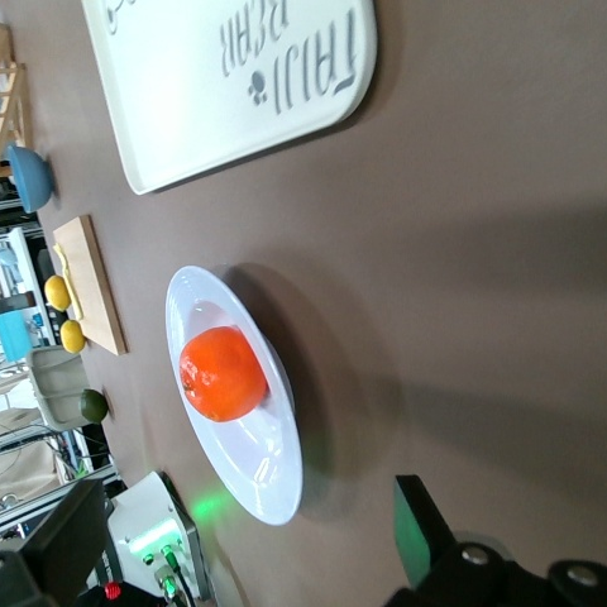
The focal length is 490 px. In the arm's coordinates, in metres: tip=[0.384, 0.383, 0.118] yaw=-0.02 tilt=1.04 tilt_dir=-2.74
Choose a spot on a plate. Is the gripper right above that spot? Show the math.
Plate: pixel (262, 474)
Where the gripper would land: (476, 369)
Gap right in the image ≈ -0.153 m
Gap up in the image ≈ -0.184 m
Image right, in the arm's axes = (cos(yaw), sin(yaw)) = (cos(-0.02), sin(-0.02)) = (1.000, -0.020)
Image up, in the arm's axes = (-sin(yaw), cos(yaw)) = (0.020, 1.000)
Move = gap right · image right + gap up · image up = -0.153 · (1.000, -0.020) + (-0.184) · (0.020, 1.000) = (-0.157, -0.181) m
Target = tip + move = (0.384, 0.383) + (-0.157, -0.181) = (0.227, 0.202) m
Length of the move = √((-0.157)² + (-0.181)²) = 0.240 m
Lined up (within 0.02 m)? 0.240 ≥ 0.02, so no
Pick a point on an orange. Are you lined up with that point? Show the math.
Orange: pixel (220, 374)
Where the gripper would land: (476, 369)
Gap right in the image ≈ -0.168 m
Gap up in the image ≈ -0.082 m
Image right, in the arm's axes = (cos(yaw), sin(yaw)) = (cos(-0.02), sin(-0.02)) = (1.000, -0.020)
Image up, in the arm's axes = (-sin(yaw), cos(yaw)) = (0.020, 1.000)
Move = gap right · image right + gap up · image up = -0.168 · (1.000, -0.020) + (-0.082) · (0.020, 1.000) = (-0.170, -0.079) m
Target = tip + move = (0.384, 0.383) + (-0.170, -0.079) = (0.214, 0.304) m
Length of the move = √((-0.170)² + (-0.079)²) = 0.187 m
Lined up (within 0.02 m)? 0.187 ≥ 0.02, so no
